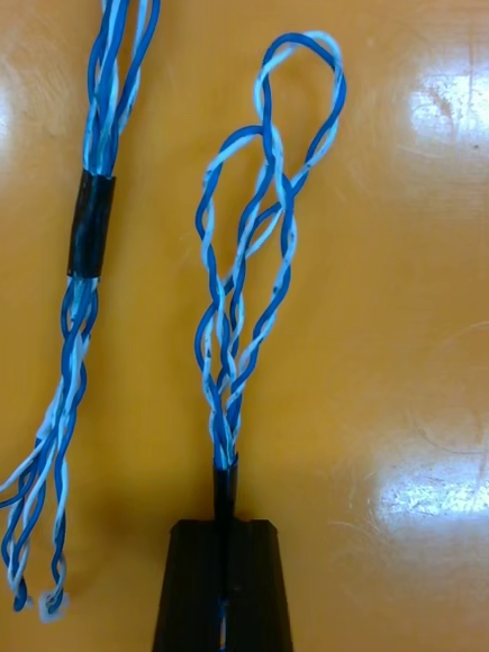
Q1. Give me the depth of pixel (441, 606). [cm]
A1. 11.8

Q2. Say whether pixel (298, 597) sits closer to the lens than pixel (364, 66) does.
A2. no

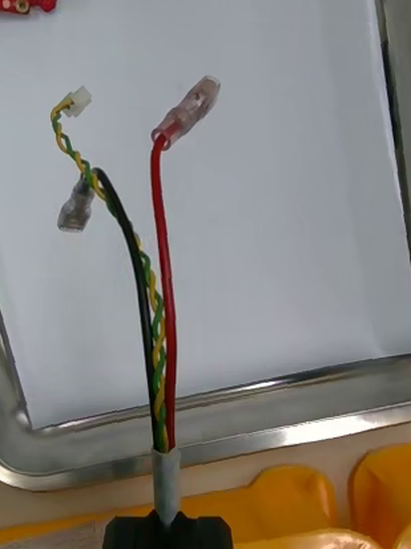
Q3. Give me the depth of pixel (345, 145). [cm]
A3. 26.4

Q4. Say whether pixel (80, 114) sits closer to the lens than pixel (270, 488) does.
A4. yes

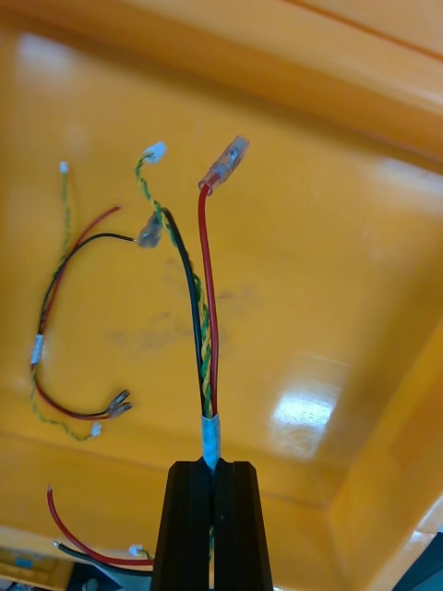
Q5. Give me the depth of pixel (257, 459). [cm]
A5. 28.0

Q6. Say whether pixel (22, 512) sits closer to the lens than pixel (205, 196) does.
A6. no

